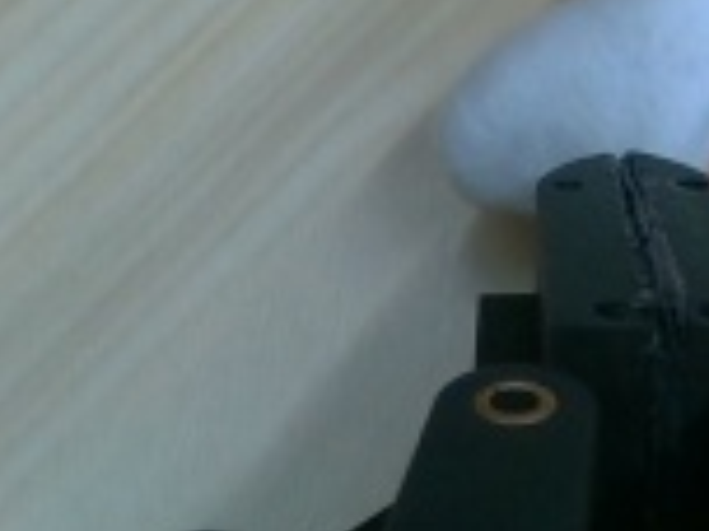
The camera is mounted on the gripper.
pixel (x=674, y=426) depth (inches): 3.0
pixel (x=692, y=263) depth from viewpoint (inches): 3.2
pixel (x=436, y=291) z distance from camera (inches): 5.1
pixel (x=230, y=491) farther than pixel (x=641, y=165) by (inches): 1.1
farther-by pixel (x=464, y=239) vs pixel (x=543, y=151) (inches): 0.9
straight-line distance pixel (x=692, y=263) to pixel (x=436, y=291) (inches): 2.0
